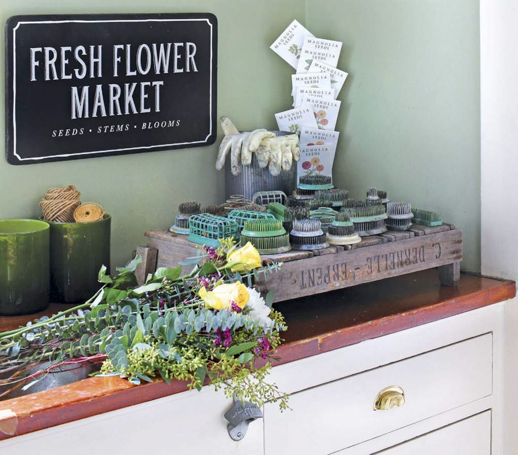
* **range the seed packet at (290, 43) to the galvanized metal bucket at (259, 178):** 0.36 m
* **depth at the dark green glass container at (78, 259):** 2.23 m
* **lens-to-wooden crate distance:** 2.12 m
